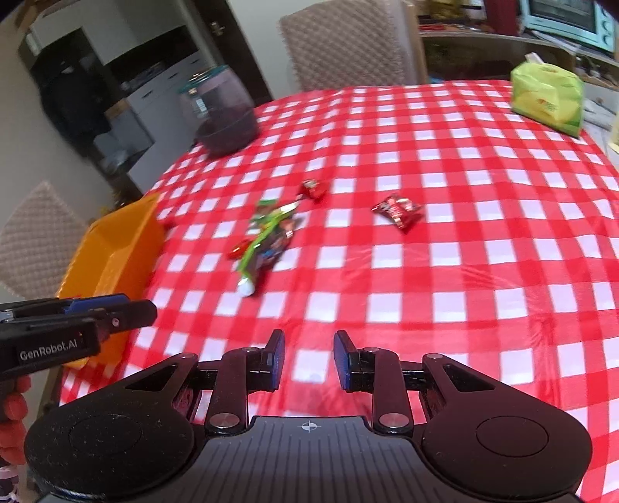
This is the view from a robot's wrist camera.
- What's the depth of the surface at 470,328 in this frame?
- Approximately 8.1 inches.
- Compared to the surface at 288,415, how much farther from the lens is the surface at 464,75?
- Approximately 27.2 inches.
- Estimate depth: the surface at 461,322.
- Approximately 8.3 inches.
